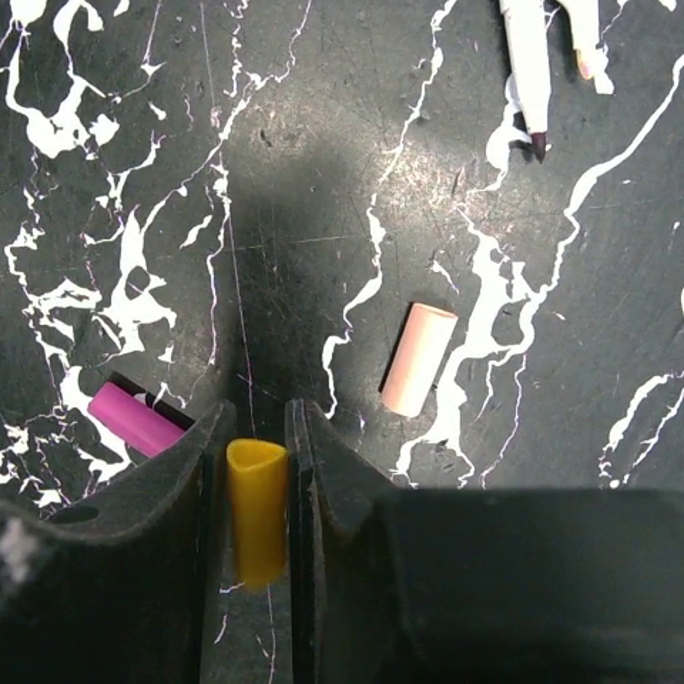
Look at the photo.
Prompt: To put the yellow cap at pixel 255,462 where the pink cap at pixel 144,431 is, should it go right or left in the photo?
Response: Left

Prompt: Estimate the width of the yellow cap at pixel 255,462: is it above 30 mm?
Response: No

